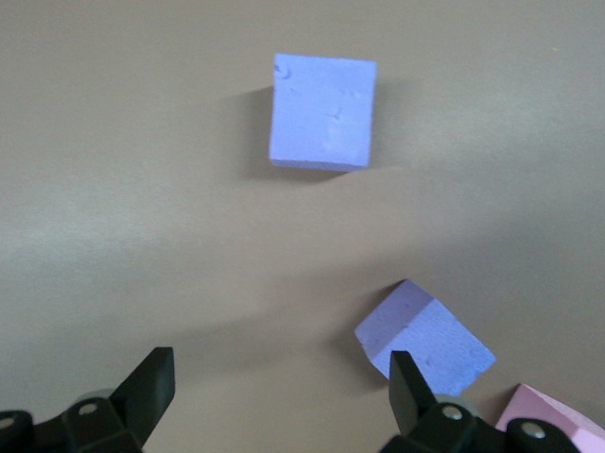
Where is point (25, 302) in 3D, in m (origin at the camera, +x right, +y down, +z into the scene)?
(-0.213, 0.055, 0.277)

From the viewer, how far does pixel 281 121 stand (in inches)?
8.48

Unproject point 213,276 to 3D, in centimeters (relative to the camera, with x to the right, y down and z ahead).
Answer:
(-7.1, 3.6, 28.1)

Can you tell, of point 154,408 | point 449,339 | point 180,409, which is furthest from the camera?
point 180,409

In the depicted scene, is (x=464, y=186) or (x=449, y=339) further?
(x=464, y=186)

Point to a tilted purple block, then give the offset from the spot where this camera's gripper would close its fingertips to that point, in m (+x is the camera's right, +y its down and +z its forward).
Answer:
(425,337), offset (0.086, 0.005, 0.064)

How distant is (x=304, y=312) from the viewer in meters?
0.286

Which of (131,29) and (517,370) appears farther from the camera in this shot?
(517,370)

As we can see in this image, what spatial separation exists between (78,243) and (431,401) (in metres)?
0.268

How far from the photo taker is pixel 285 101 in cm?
21.5

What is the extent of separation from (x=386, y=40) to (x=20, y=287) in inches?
13.11

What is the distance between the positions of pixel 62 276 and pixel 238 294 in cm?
13.4

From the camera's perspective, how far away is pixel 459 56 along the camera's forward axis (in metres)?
0.274

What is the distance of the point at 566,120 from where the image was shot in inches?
11.05

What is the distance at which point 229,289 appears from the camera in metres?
0.282

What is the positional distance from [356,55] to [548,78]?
0.149 meters

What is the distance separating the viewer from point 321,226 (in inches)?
11.05

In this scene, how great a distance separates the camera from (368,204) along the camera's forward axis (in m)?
0.281
